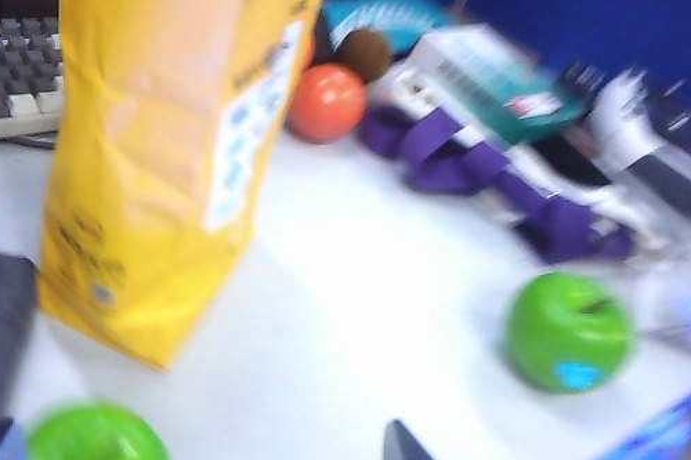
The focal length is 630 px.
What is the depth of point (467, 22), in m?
0.97
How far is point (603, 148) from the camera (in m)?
0.64
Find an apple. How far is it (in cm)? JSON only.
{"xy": [571, 333], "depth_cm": 41.0}
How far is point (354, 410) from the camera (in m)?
0.40
